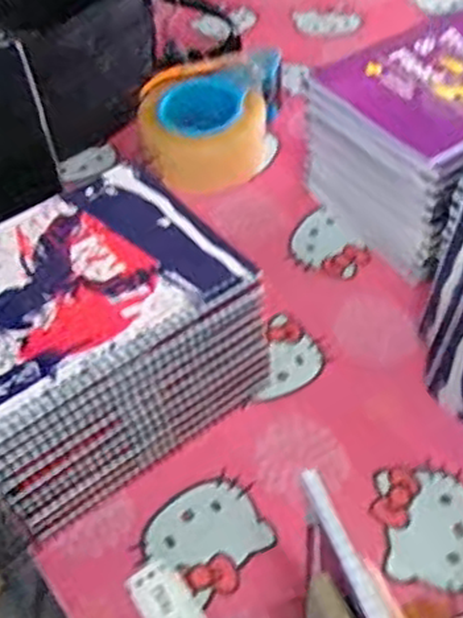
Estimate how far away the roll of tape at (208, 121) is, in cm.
75.9
